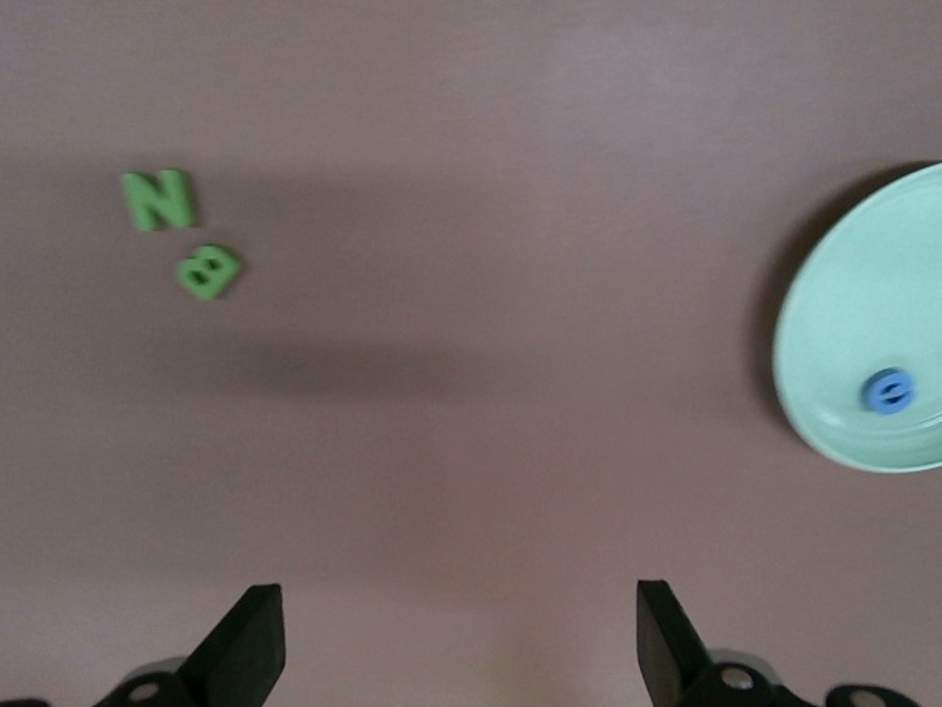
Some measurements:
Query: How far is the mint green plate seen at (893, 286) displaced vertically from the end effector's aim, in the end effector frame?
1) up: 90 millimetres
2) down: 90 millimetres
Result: 1) up: 90 millimetres
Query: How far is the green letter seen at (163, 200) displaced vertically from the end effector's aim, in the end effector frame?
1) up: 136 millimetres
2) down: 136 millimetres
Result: 1) up: 136 millimetres
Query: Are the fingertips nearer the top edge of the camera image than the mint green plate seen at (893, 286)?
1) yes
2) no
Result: 2) no
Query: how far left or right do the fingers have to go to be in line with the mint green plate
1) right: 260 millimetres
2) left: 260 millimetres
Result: 1) right: 260 millimetres
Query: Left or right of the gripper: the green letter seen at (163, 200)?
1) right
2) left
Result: 2) left
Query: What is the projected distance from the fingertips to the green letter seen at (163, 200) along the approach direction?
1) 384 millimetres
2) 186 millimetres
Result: 2) 186 millimetres
